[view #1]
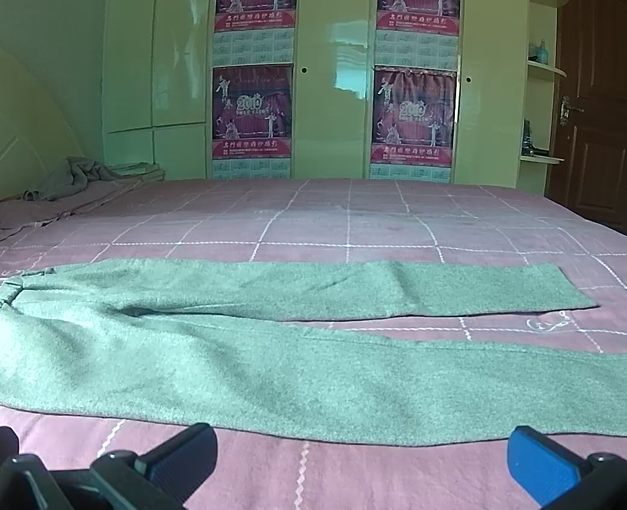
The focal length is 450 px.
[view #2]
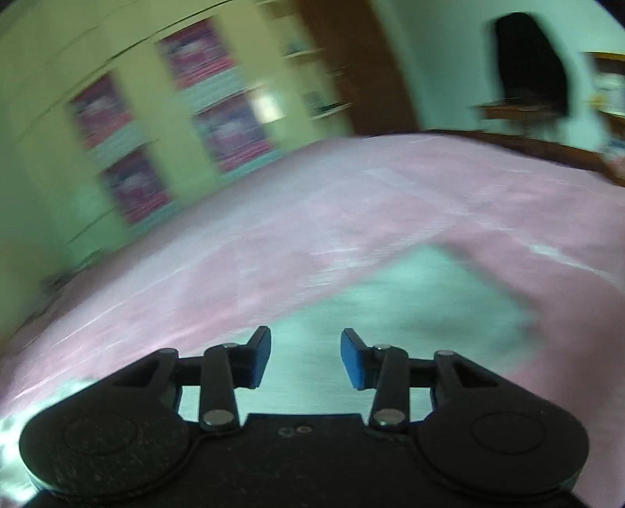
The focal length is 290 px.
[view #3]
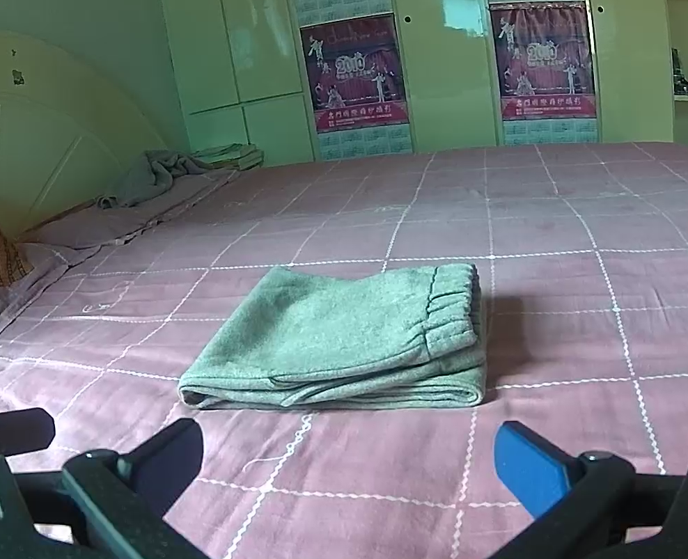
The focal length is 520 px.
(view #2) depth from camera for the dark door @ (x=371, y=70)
216 centimeters
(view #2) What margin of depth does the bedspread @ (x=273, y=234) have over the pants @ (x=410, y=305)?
28 centimeters
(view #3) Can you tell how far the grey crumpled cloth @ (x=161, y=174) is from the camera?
149 centimeters
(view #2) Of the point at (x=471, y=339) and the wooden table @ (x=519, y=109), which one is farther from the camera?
the wooden table @ (x=519, y=109)
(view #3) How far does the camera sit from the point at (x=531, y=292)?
57 centimeters
